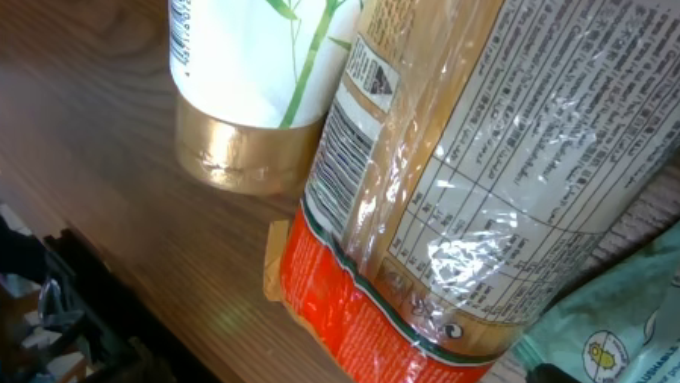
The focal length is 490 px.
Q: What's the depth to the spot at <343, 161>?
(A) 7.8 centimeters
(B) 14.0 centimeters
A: (B)
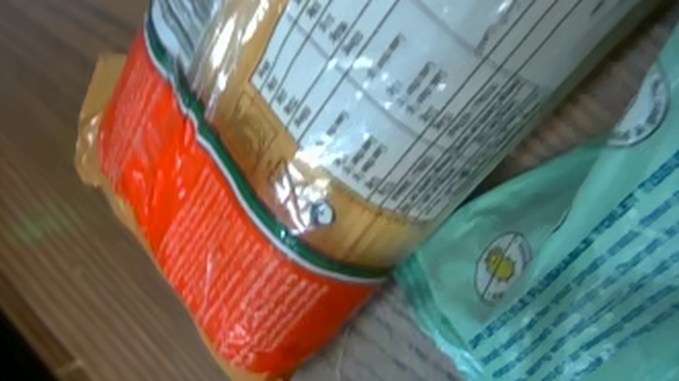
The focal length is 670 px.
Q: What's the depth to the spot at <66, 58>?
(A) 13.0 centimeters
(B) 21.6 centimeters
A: (B)
